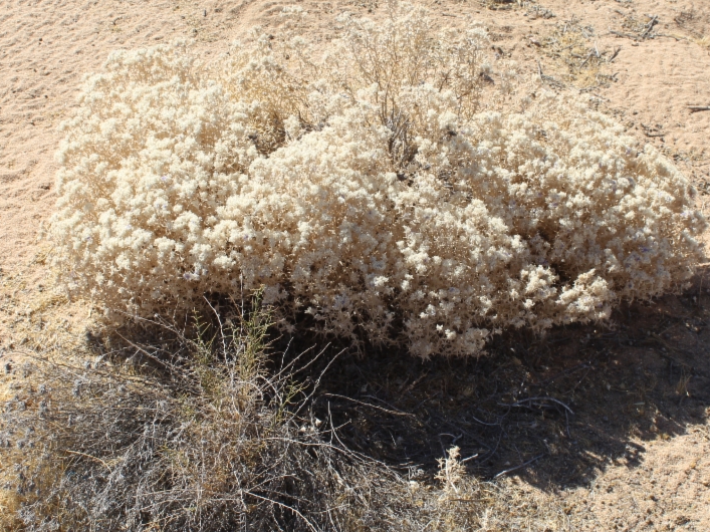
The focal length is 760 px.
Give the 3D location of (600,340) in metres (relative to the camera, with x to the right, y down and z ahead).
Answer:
(1.28, 0.39, 3.96)

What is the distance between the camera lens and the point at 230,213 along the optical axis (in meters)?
3.57

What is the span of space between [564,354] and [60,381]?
246 cm

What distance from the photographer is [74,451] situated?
3307 millimetres

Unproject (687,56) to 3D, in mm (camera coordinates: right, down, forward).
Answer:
(2632, -1657, 5990)

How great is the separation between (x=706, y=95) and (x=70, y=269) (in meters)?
4.52

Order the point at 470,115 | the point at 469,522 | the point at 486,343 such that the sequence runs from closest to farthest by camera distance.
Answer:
the point at 469,522 < the point at 486,343 < the point at 470,115

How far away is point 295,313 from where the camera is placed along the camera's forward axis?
3.74 metres

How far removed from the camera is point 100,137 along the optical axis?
4106 mm

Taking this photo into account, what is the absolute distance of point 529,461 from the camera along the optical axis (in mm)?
3458

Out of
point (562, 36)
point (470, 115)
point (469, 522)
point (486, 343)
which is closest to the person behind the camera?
point (469, 522)

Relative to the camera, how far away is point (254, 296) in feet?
11.3

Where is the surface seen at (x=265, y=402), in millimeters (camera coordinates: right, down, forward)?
(-400, 610, 3430)

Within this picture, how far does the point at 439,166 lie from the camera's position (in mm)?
3869

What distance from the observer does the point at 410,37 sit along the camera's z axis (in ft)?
15.4

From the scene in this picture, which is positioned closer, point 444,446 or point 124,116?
point 444,446

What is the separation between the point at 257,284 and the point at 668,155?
3.06m

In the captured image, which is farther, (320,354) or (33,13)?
(33,13)

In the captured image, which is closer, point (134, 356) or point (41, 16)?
point (134, 356)

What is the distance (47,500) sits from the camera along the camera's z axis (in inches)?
126

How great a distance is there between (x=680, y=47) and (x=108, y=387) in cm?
516

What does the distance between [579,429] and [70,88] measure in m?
4.40

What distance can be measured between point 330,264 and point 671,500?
1808 mm
